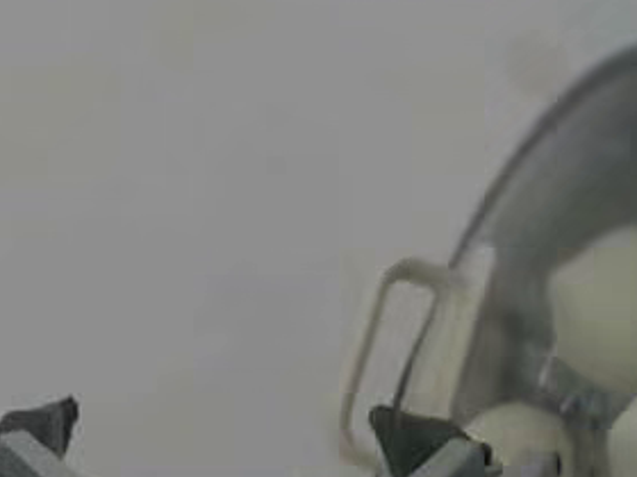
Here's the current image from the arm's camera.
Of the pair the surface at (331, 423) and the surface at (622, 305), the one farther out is the surface at (331, 423).
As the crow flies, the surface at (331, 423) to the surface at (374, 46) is 32.3 centimetres.
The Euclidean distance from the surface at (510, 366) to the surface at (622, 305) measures 11.5 centimetres.
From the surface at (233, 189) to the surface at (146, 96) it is 11.1 centimetres.
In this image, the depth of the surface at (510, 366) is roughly 41.8 centimetres.
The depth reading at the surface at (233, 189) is 63.0 centimetres.
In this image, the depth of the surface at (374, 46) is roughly 66.7 centimetres.
